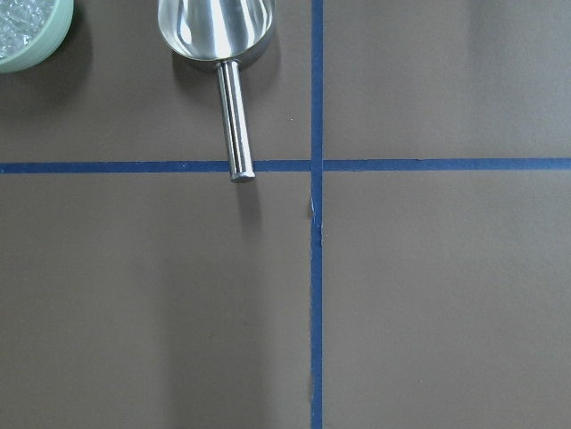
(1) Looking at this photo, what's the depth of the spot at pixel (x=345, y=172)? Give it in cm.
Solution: 36.2
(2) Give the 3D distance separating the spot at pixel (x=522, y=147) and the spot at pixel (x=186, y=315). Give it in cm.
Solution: 32.7
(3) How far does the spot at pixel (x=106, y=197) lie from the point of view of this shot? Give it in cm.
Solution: 37.1
